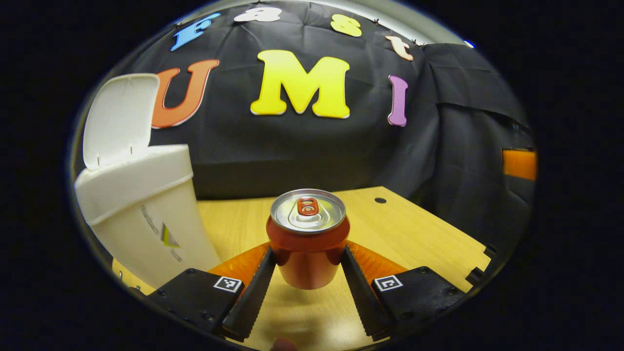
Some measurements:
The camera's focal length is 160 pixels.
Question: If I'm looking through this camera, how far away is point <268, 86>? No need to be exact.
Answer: 0.41 m

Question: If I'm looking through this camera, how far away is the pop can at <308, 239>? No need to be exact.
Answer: 0.09 m

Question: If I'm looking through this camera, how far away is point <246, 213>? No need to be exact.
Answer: 0.49 m

